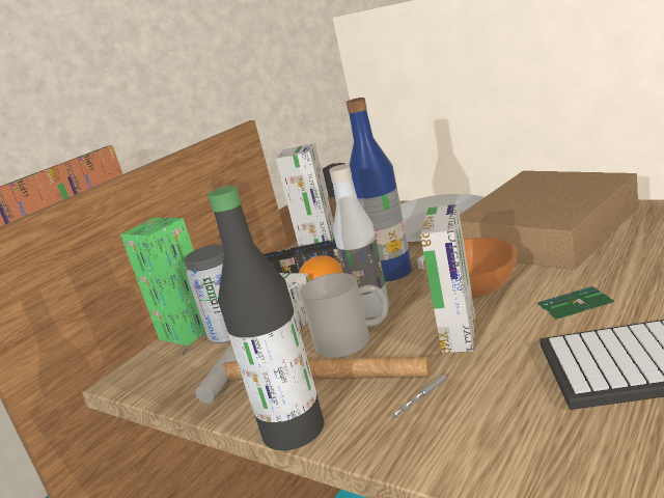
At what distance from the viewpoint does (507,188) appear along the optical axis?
1172 millimetres

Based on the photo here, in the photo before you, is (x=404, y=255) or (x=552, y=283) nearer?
(x=552, y=283)

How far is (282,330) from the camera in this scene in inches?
26.57

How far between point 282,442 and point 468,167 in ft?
2.86

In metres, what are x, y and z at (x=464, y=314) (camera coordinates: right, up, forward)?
(0.167, -0.083, 0.802)

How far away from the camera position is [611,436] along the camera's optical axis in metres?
0.63

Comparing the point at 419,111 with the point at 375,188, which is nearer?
the point at 375,188

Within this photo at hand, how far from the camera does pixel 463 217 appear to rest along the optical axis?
3.568ft

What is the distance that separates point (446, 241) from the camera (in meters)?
0.77

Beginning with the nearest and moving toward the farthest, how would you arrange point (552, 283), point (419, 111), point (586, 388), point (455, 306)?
1. point (586, 388)
2. point (455, 306)
3. point (552, 283)
4. point (419, 111)

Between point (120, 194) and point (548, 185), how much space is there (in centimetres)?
83.3

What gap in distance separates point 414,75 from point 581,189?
476 millimetres

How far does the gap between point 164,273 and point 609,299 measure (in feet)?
2.11

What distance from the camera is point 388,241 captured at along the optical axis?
1041 mm

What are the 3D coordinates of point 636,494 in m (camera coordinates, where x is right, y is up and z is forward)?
(0.268, -0.216, 0.560)

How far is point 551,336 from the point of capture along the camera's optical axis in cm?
81.3

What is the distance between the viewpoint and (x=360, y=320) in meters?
0.88
